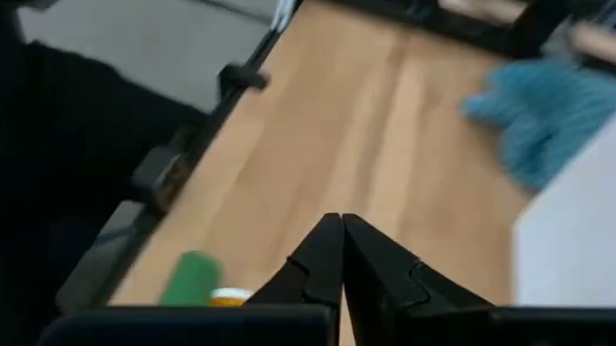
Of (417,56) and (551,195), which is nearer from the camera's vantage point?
(551,195)

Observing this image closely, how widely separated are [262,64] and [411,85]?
207 mm

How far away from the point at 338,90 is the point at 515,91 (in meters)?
0.235

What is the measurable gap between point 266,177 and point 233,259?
0.095m

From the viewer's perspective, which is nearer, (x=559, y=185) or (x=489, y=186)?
(x=559, y=185)

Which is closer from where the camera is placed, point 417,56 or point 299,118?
point 299,118

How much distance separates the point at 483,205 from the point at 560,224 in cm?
9.8

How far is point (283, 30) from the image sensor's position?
0.549 m

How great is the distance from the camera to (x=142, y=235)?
1.137ft

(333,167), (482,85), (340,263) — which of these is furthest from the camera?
(482,85)

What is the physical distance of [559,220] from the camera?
0.332 m

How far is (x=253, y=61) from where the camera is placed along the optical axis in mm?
501

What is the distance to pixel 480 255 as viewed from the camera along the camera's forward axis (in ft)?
1.273

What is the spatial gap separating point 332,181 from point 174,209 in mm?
166

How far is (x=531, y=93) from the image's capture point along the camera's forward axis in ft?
1.607

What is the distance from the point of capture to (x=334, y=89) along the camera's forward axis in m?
0.494

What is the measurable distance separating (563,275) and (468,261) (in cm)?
8.7

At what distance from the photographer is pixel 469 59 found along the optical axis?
1.878 ft

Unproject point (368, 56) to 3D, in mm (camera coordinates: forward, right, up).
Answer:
(544, 87, 169)

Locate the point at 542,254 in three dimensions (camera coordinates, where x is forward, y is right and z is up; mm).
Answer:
(345, 213, -74)

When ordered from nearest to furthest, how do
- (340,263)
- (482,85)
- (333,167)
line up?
(340,263)
(333,167)
(482,85)

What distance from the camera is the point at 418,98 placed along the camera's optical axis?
509mm

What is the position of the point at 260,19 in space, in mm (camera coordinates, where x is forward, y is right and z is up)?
(559, -72, 231)
